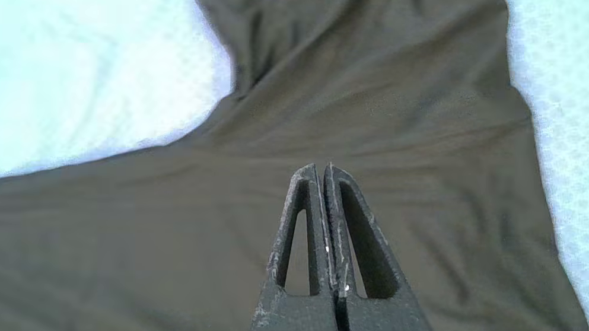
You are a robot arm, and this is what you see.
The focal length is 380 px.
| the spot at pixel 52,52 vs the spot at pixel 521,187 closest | the spot at pixel 521,187 |
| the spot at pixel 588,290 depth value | 7.9 in |
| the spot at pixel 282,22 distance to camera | 9.8 in |
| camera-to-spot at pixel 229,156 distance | 9.8 in |
